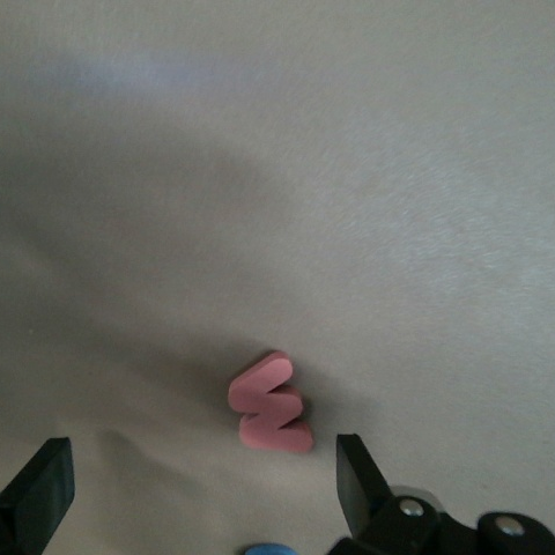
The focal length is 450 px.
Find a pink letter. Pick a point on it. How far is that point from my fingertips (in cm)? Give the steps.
Where the fingertips would meet: at (205, 442), depth ≈ 16.4 cm
Pink letter: at (272, 404), depth ≈ 15.3 cm
Ahead = object depth - fingertip depth = 15.3 - 16.4 = -1.1 cm
Right of the fingertips ≈ 2.4 cm
Down from the fingertips ≈ -1.7 cm
Distance = √(ahead² + right² + down²) = √((-1.1)² + 2.4² + (-1.7)²) = 3.1 cm
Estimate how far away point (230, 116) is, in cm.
14.3
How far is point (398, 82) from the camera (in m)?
0.14
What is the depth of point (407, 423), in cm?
16.1
